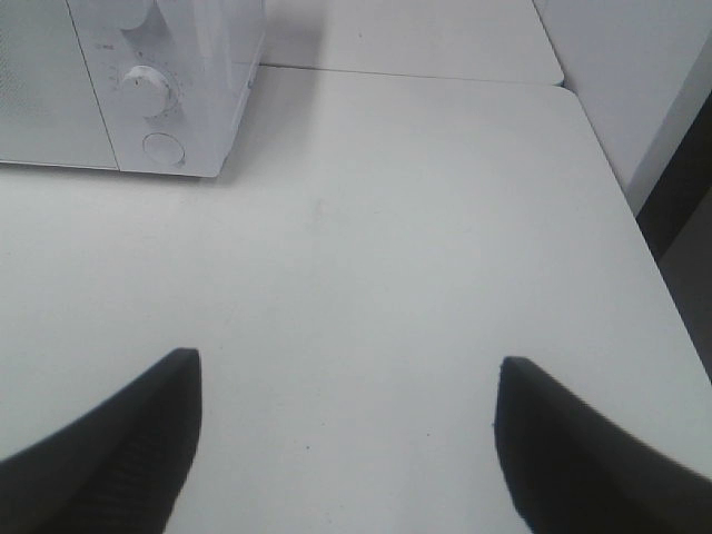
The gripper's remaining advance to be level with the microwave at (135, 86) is three hundred fifty-six millimetres.
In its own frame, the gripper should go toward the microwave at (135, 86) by one hundred sixty-five millimetres left and thirty-four millimetres up.
